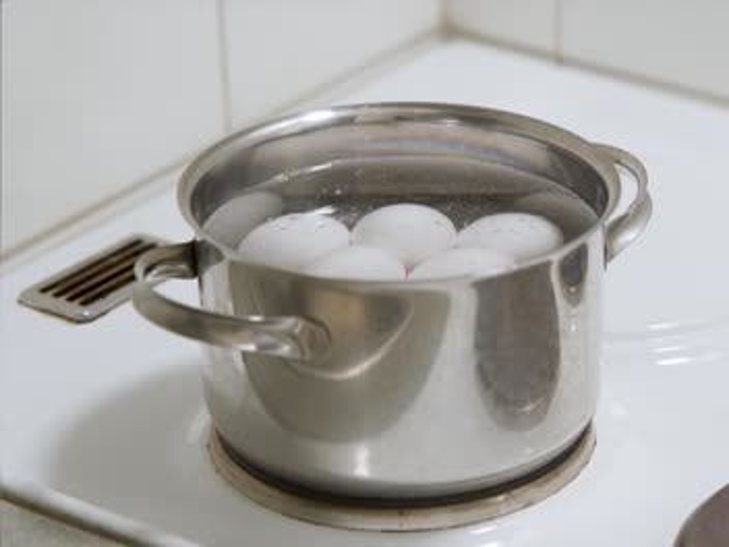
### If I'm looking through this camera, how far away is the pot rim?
1.36 metres.

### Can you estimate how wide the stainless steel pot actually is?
0.21 metres.

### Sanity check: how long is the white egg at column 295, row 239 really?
0.05 metres.

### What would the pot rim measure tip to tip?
0.21 metres.

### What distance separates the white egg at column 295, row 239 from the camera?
1.27 metres.

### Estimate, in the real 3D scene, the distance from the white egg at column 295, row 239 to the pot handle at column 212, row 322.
0.10 metres.

